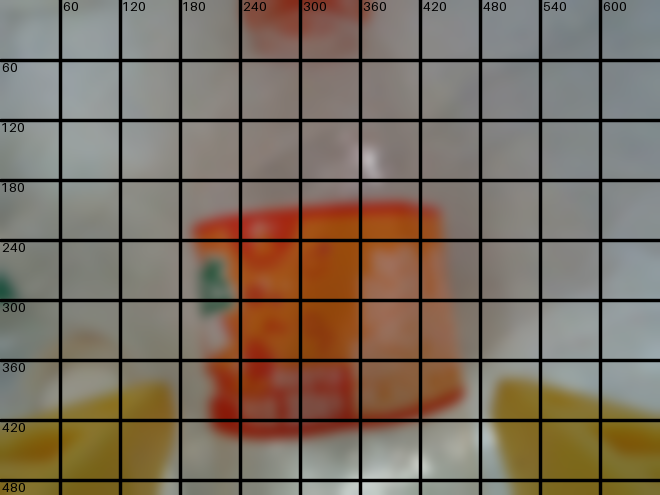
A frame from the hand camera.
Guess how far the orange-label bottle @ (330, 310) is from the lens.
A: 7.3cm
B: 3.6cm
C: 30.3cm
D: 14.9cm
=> A
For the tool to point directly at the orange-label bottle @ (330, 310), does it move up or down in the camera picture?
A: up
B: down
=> A
